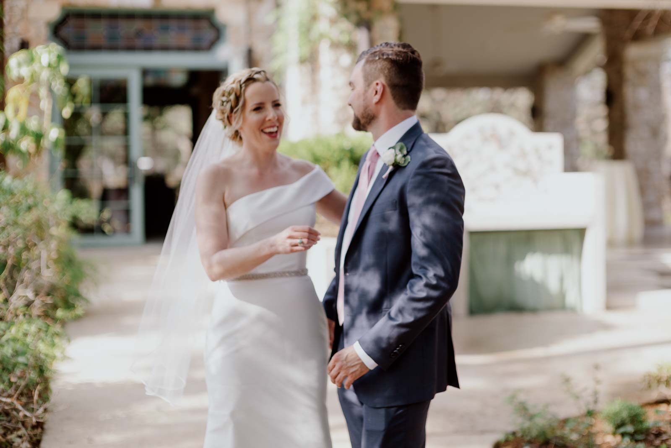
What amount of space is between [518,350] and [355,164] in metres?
2.37

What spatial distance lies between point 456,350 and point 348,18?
493cm

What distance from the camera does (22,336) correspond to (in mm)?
3854

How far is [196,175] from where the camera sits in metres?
2.81

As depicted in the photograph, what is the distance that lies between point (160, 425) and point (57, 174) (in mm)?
7549

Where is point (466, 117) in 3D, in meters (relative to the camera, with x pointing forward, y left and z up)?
(27.86, -5.05, 4.12)

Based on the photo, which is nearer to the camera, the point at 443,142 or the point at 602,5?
the point at 443,142

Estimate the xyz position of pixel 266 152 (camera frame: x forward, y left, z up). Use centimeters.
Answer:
(242, 23, 24)

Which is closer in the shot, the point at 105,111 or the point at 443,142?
the point at 443,142

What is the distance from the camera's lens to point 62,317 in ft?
18.6

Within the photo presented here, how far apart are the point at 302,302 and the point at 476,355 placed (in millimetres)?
2863

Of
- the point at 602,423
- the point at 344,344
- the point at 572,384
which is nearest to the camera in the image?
the point at 344,344

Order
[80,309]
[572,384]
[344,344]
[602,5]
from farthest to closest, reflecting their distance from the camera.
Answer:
[602,5] > [80,309] > [572,384] > [344,344]

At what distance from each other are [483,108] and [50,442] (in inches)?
1041

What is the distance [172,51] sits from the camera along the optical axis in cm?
1098

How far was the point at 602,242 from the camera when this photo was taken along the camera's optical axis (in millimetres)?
6301

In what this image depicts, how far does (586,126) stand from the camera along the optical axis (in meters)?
29.2

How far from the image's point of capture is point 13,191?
201 inches

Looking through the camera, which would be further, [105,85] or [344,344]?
[105,85]

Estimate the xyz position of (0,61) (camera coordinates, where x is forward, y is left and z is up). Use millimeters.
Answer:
(3711, 1727, 834)

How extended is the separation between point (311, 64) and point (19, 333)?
5974 millimetres

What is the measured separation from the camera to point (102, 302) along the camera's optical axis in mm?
6922

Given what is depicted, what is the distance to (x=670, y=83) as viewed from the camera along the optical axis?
2861 cm
